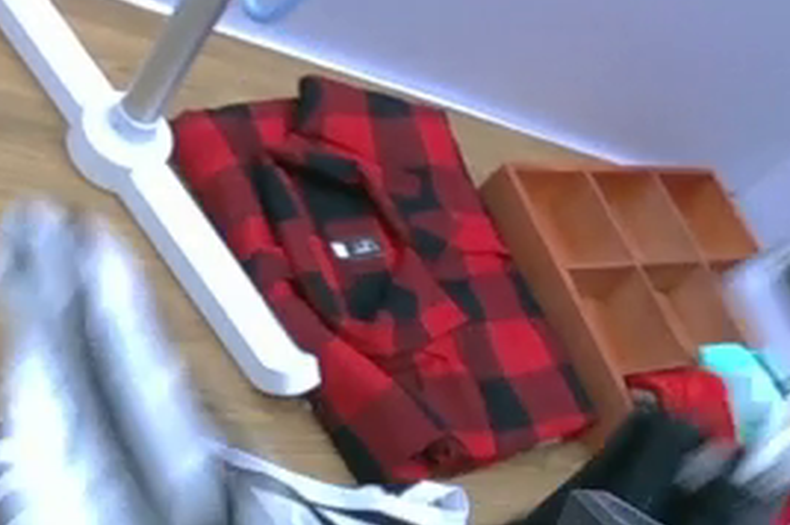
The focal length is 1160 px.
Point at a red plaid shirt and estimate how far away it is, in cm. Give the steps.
Location: (337, 190)
Opposite edges: (290, 102), (475, 468)
Apparent size = √((475 − 290)² + (468 − 102)²) = 410 px
Physical size ≈ 27.3 cm
Depth = focal length × physical size / apparent size = 1160 × 27.3 / 410 = 77.2 cm
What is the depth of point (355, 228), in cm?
74.4
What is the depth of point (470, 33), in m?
0.864
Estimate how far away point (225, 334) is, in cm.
66.7
